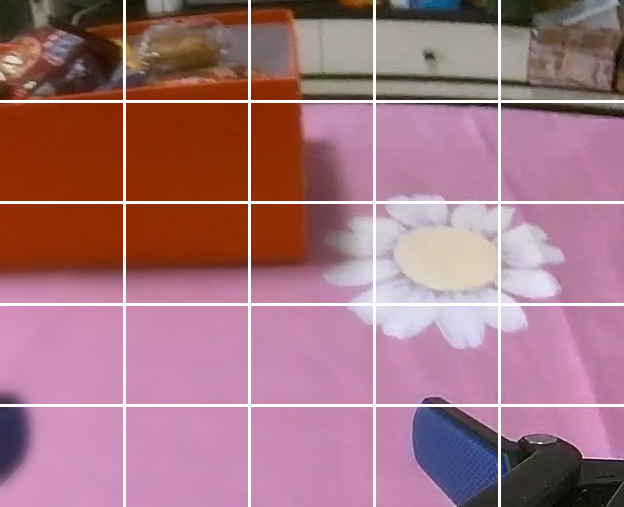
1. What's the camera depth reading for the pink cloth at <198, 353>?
The camera is 26.0 centimetres from the pink cloth at <198, 353>.
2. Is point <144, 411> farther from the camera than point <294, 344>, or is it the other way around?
My answer is point <294, 344>.
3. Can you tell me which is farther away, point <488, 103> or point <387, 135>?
Point <488, 103> is deeper.
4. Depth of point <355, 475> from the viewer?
20.6 centimetres, roughly.
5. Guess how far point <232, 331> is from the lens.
The depth is 27.3 centimetres.
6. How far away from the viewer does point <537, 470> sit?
Roughly 8.3 centimetres from the viewpoint.
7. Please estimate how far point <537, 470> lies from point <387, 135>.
They're about 40.1 centimetres apart.
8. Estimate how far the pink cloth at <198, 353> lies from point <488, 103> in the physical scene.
~150.6 centimetres
